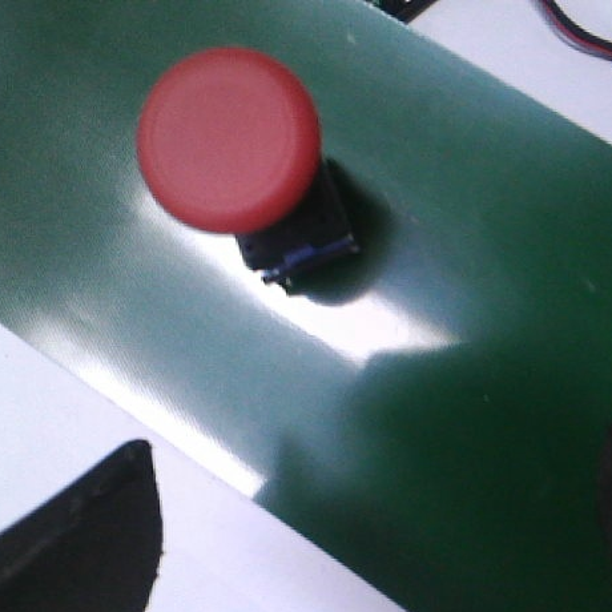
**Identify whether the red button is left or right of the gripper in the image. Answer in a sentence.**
Relative to the end effector, the red button falls on the left.

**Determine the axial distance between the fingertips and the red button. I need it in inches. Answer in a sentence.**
Looking down the gripper's axis, the fingertips are behind the red button by 1.5 in.

